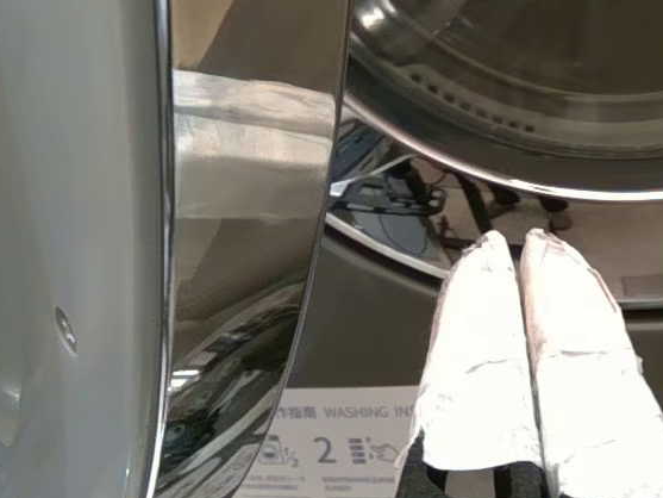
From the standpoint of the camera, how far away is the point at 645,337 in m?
0.401

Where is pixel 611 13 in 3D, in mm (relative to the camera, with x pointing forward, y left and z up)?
(359, -134, 113)

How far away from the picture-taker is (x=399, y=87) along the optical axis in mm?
401

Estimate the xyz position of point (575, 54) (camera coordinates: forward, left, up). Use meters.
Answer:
(0.371, -0.120, 0.096)

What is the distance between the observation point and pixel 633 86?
0.370 m

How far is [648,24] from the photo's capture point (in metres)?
0.356

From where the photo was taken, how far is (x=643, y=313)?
1.307 ft

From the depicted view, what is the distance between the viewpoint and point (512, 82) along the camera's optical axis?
1.266 ft

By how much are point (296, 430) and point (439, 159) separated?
199 millimetres

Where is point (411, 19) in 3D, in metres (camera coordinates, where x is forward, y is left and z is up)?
(0.388, -0.040, 0.114)

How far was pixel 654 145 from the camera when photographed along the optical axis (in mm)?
376

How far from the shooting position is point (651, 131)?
1.229 feet

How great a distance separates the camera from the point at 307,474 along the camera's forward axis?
49.4cm

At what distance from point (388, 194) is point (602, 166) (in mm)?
115
